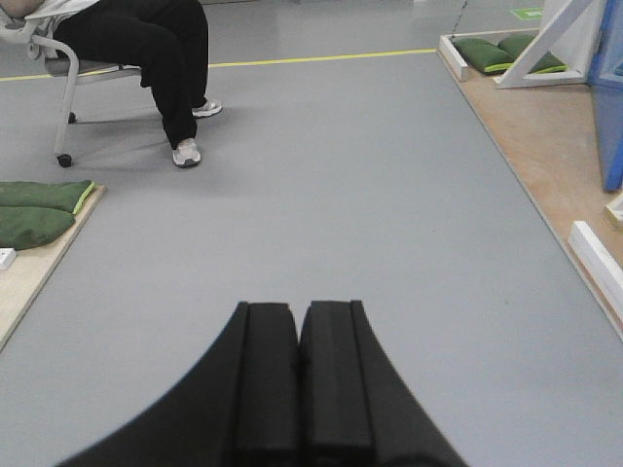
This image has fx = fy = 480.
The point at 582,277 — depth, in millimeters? About 1315mm
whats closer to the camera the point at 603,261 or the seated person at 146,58 The point at 603,261
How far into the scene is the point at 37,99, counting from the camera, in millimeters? About 2787mm
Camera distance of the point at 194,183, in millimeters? About 1906mm
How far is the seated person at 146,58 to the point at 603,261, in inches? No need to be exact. About 63in
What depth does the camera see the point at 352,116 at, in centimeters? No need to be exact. About 229cm
